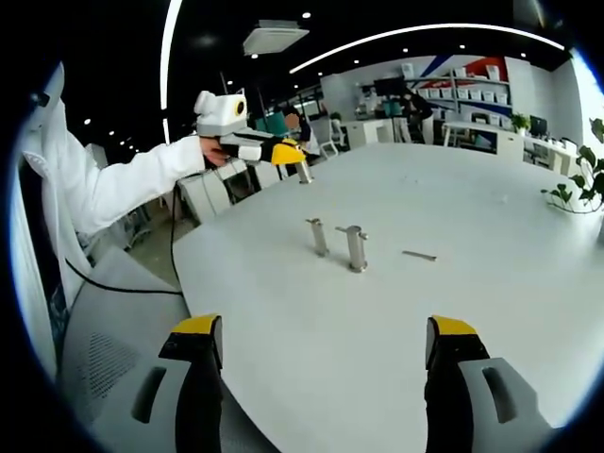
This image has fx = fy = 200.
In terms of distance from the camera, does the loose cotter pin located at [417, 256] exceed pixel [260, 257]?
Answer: no
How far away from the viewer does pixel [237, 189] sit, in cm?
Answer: I'd estimate 257.8 cm.
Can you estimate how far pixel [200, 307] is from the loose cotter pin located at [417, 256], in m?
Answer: About 0.344 m, straight-line.
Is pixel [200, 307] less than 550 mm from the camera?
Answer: yes
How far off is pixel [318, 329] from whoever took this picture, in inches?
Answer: Looks like 8.2 in.
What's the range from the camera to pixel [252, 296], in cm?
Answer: I'd estimate 27.3 cm.
